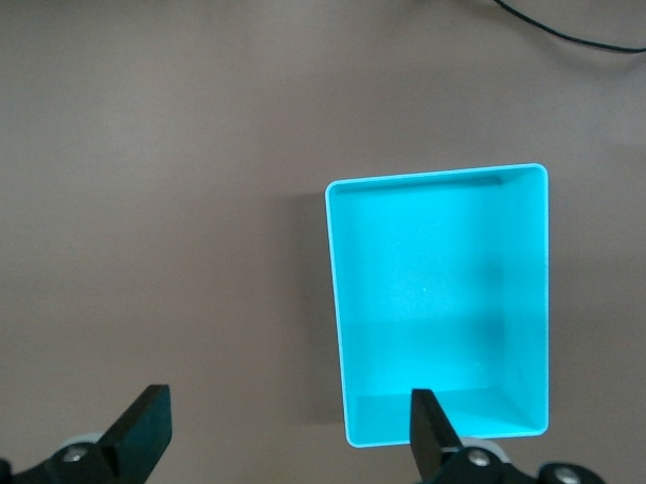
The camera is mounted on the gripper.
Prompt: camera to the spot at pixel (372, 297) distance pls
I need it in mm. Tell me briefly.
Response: Around 570 mm.

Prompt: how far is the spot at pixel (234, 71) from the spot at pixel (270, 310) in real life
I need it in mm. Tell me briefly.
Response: About 324 mm.

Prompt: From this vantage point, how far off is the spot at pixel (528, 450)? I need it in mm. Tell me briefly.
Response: It's about 597 mm away.

